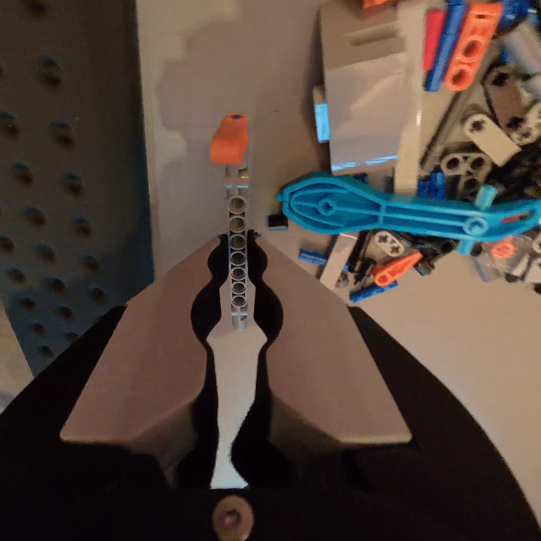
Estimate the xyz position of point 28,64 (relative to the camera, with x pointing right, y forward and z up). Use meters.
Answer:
(-0.089, 0.122, 0.075)

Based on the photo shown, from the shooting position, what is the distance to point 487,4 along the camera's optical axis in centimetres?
11.3

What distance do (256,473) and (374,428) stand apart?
0.271 m

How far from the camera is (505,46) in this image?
117 mm

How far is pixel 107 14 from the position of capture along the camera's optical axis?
118 millimetres

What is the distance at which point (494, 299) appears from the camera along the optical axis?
181 millimetres

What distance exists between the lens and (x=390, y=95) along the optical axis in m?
0.120

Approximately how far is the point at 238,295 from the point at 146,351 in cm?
7.8

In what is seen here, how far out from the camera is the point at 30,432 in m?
0.060

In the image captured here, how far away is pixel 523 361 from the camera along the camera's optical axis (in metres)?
0.202

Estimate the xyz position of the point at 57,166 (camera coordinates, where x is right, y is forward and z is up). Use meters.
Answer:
(-0.092, 0.145, 0.044)

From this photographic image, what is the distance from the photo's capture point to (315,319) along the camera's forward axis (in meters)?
0.092

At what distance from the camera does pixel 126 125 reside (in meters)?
0.141

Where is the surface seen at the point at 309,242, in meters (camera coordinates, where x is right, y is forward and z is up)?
(0.017, 0.176, 0.013)
